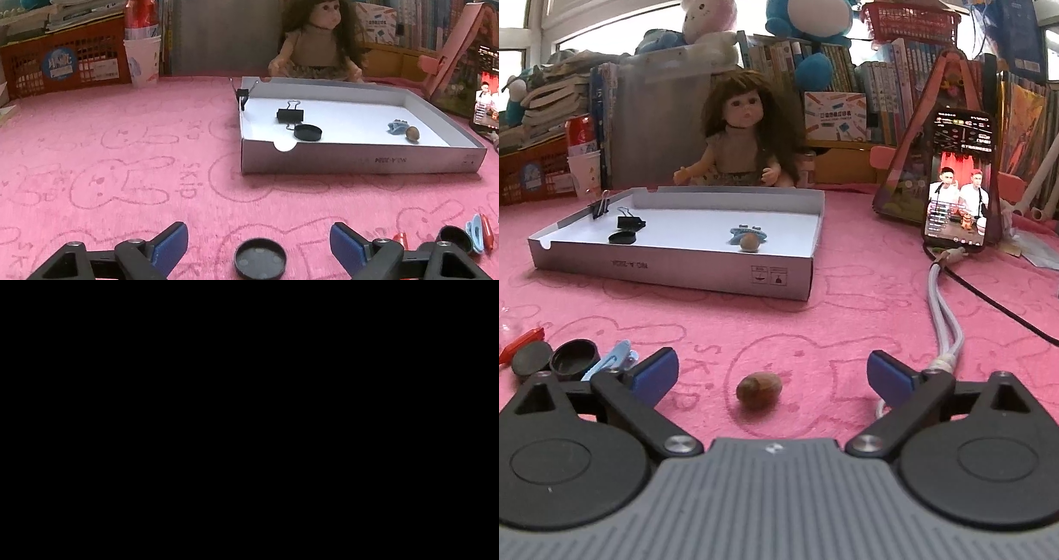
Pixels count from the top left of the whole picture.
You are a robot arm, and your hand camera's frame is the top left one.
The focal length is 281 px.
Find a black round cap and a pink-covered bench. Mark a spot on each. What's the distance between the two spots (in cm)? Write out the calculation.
Black round cap: pixel (259, 260), depth ~ 17.3 cm
Pink-covered bench: pixel (75, 147), depth ~ 29.3 cm
Difference across the image ~ 24.4 cm
Depth difference = 29.3 - 17.3 = 12.0 cm
Total distance = sqrt(difference across the image**2 + depth difference**2) = sqrt(24.4**2 + 12.0**2) = 27.2 cm
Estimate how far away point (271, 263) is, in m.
0.172
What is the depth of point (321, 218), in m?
0.216
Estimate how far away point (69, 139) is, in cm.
31.0
